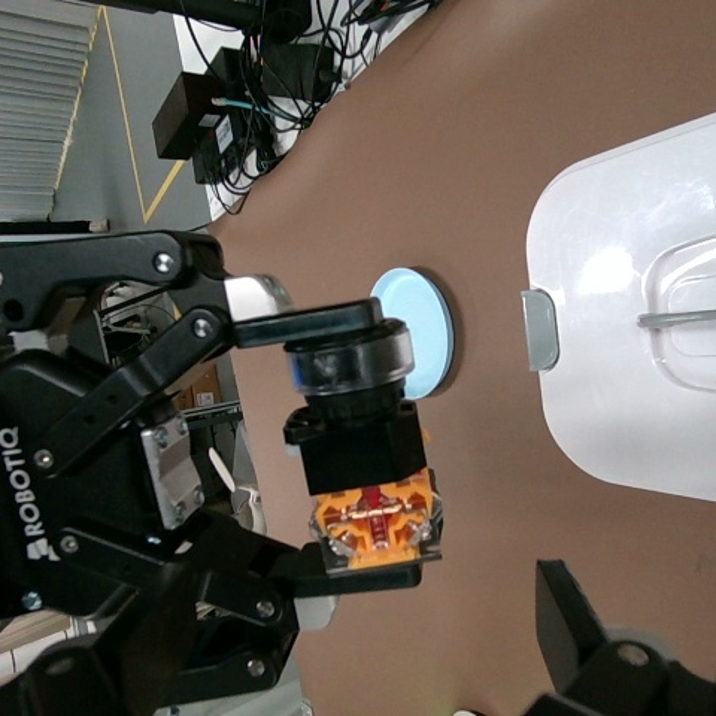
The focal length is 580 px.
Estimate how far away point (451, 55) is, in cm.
68.8
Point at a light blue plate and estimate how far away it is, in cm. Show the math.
Location: (407, 294)
Opposite edges: (398, 268), (438, 384)
Apparent size = sqrt((438 - 398)^2 + (384 - 268)^2) = 123 px
Actual size ≈ 16.9 cm
Depth = focal length * actual size / apparent size = 580 * 16.9 / 123 = 79.7 cm
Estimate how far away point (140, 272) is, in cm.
15.1
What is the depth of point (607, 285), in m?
0.406
